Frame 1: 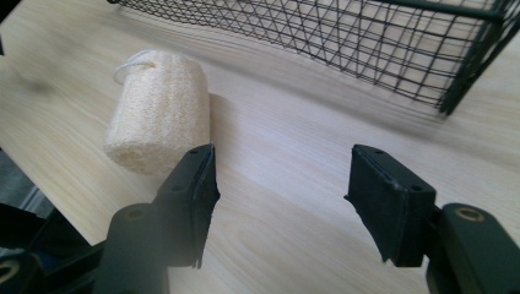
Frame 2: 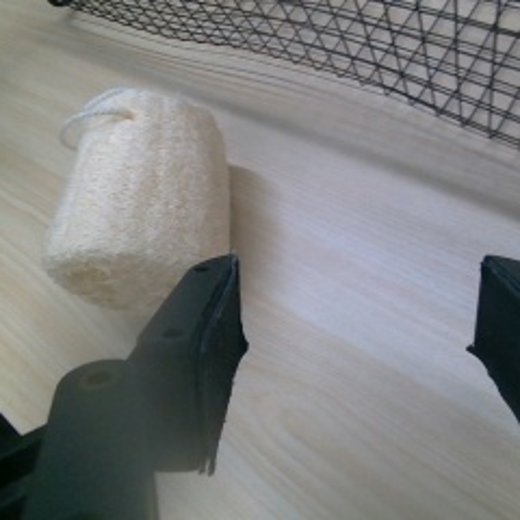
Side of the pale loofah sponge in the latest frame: left.
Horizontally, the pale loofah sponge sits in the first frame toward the left.
